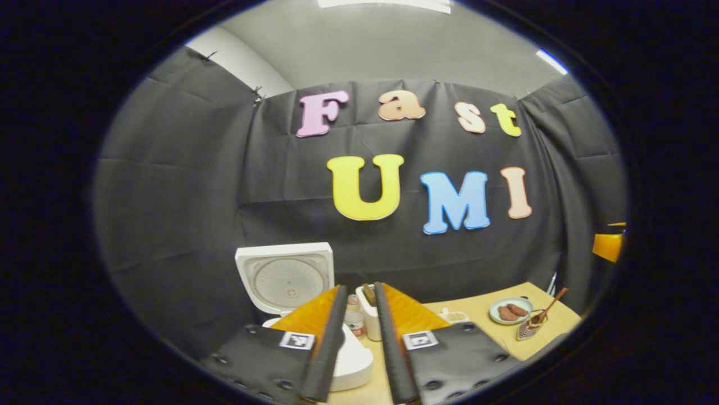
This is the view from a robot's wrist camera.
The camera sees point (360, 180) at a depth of 85.0 cm.
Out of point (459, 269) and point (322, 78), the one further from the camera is point (322, 78).
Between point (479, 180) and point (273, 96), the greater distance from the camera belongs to point (273, 96).
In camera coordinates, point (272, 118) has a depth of 92.4 cm.
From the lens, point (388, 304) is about 11.0 cm away.
